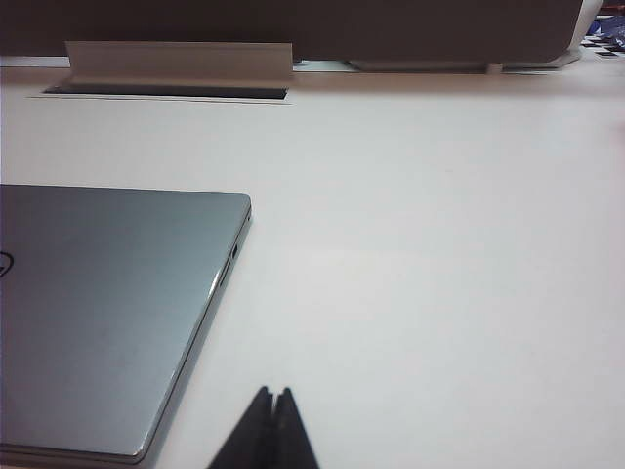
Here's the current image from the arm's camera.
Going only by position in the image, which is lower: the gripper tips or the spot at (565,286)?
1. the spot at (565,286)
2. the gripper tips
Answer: 2
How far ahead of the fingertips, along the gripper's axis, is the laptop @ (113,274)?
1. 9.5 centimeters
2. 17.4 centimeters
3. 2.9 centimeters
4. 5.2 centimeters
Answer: 2
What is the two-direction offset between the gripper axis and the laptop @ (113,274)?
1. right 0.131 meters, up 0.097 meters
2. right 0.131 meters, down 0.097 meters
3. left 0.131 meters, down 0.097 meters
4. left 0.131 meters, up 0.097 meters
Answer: 3
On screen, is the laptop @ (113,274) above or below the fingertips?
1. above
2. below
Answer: 1
